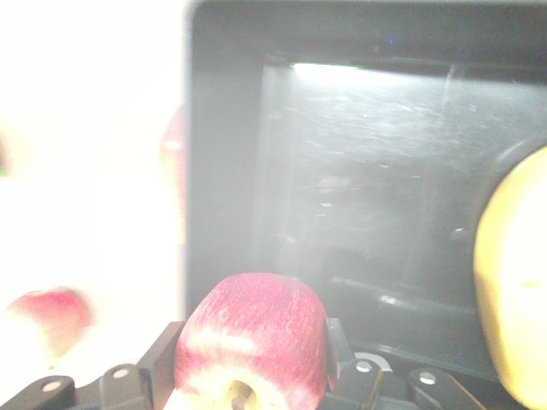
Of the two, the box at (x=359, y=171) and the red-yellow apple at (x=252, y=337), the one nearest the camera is the red-yellow apple.
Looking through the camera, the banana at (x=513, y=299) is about 196 mm away.
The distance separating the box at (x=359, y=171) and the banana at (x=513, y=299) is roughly 123 mm.
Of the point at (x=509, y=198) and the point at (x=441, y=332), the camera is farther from the point at (x=441, y=332).
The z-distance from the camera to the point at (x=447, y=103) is 211 mm.
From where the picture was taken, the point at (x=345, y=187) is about 246 mm away.
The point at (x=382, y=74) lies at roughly 217 mm from the camera.
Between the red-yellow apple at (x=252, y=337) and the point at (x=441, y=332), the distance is 196 mm.
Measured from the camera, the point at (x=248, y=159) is 233 mm away.
